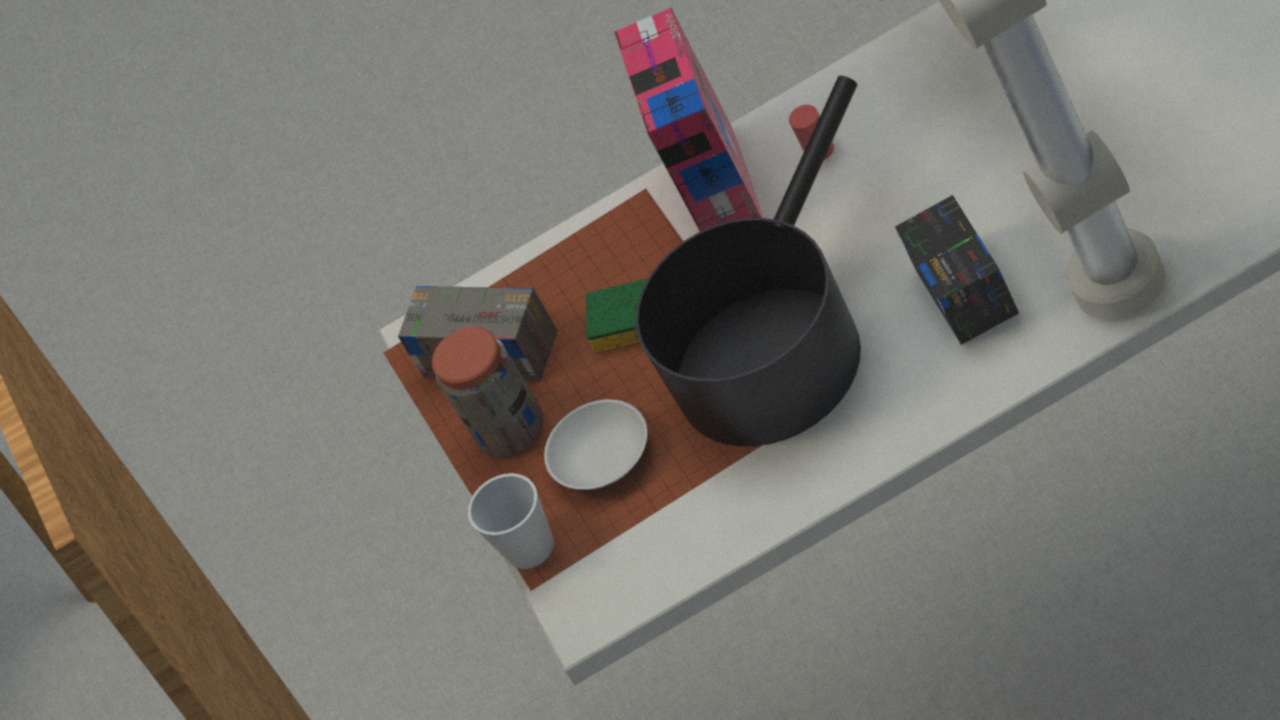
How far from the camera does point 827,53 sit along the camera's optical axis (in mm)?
5900

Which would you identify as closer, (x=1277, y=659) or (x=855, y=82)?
(x=855, y=82)

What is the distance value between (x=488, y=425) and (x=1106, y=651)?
0.966m

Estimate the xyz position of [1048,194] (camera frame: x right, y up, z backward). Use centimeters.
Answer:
(38.6, 15.6, -431.8)

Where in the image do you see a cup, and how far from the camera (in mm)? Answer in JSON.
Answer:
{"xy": [512, 520], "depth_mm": 4530}

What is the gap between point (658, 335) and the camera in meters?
4.552

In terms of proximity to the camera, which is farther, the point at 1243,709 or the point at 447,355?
the point at 1243,709

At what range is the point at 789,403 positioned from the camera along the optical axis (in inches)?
175.63

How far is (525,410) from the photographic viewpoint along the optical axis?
4577 mm

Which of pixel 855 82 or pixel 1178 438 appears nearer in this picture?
pixel 855 82

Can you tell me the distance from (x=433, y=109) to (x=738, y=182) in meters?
1.524

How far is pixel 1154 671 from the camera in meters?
5.155

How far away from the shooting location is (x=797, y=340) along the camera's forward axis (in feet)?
14.980

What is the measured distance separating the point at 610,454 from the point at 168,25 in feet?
6.516

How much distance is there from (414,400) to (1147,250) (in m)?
0.783

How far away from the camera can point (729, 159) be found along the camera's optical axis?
458.7cm

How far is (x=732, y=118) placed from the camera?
5.888 meters

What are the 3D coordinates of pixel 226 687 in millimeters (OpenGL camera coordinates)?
(-408, -323, -4513)

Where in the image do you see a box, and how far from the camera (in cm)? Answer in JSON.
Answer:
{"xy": [686, 121], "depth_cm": 453.5}
